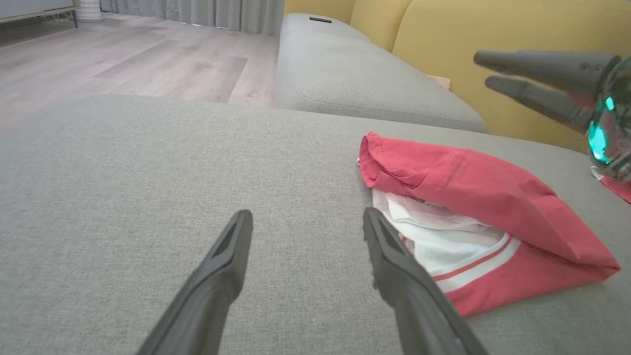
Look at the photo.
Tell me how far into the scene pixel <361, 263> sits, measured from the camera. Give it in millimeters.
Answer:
Pixel <361, 263> sits about 222 mm away.
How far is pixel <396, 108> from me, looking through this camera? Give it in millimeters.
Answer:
Looks like 719 mm.
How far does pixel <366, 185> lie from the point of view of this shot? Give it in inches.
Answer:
Roughly 11.0 in from the viewpoint.
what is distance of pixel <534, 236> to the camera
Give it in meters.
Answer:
0.233 m from the camera.
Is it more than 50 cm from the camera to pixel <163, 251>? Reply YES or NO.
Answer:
NO
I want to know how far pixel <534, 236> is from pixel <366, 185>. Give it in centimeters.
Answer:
I get 14.7 cm.
